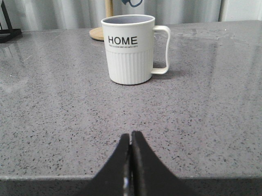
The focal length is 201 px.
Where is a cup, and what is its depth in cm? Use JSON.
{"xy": [131, 48], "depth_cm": 29.8}
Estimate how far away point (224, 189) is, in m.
0.180
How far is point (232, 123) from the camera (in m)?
0.237
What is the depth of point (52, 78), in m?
0.367
